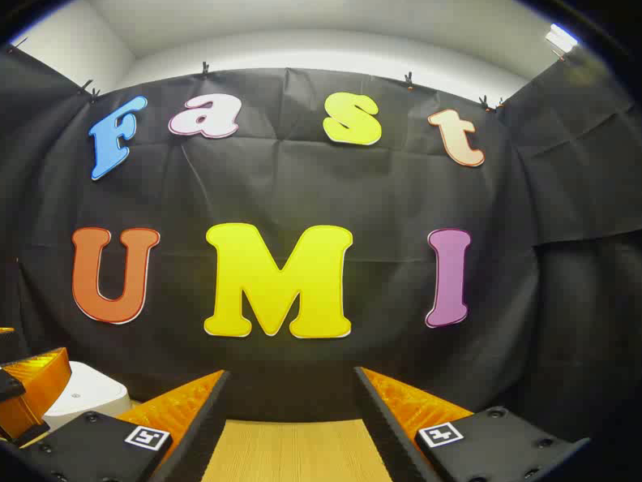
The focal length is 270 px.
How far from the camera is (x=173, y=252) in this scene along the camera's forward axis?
1.869 ft

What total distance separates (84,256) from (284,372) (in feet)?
2.175

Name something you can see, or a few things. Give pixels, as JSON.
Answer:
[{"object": "bin", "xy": [87, 396]}]

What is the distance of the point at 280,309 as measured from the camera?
58.7cm

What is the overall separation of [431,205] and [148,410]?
795mm

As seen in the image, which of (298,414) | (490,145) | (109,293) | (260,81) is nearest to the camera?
(109,293)

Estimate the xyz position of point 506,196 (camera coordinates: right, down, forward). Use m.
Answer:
(0.700, -0.199, 0.773)

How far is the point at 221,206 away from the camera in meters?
0.621

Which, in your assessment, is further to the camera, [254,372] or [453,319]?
[453,319]

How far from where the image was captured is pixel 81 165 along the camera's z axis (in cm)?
51.7

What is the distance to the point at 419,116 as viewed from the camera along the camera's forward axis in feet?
2.702

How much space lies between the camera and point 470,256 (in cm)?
69.9

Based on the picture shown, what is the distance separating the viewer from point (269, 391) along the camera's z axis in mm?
562

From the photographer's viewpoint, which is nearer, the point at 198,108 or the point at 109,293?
the point at 109,293

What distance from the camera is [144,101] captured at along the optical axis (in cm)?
58.6

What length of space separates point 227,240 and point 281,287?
0.186 m

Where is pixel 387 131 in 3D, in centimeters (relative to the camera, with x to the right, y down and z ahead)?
(23.1, -41.2, 77.5)

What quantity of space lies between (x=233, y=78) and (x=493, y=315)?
127.7 centimetres
